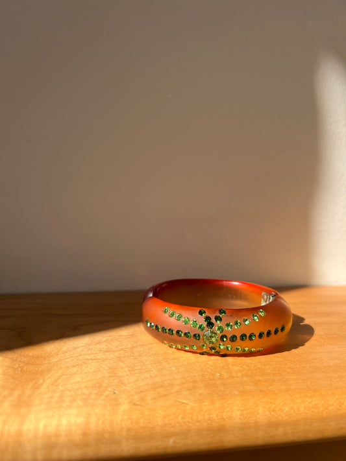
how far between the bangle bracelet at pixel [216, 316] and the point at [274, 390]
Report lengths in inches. Roughly 1.7 inches.
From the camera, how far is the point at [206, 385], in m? I'd say 0.247 metres.
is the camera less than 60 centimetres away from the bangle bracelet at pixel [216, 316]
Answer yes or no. Yes
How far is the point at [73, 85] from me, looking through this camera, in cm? 36.9 centimetres from the camera.
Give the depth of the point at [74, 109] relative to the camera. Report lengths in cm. About 37.1 centimetres.
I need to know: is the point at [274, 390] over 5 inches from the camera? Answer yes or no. Yes
